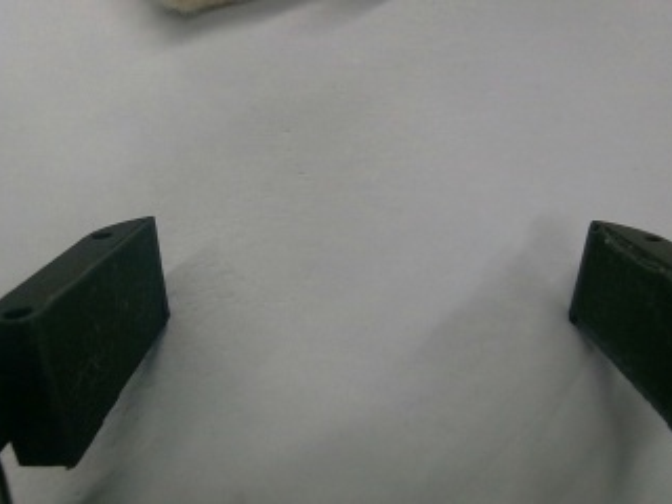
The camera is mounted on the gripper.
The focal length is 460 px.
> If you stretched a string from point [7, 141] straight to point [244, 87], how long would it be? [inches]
about 2.5 inches
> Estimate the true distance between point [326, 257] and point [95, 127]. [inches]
about 2.8 inches
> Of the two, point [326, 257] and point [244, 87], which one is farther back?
point [244, 87]
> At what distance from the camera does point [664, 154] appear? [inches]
about 4.8 inches
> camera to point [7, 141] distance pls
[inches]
about 4.7 inches
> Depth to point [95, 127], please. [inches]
about 4.8 inches
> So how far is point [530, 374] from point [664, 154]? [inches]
about 2.9 inches
